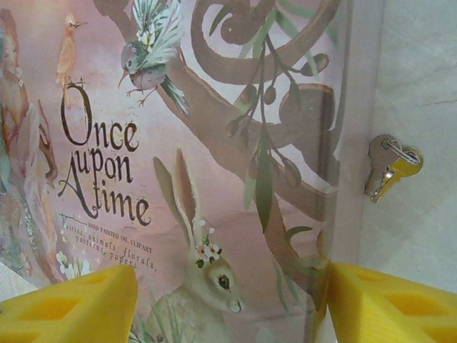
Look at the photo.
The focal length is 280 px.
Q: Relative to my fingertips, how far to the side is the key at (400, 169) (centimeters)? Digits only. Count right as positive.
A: 7.8
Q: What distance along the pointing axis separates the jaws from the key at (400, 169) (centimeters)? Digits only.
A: 4.6
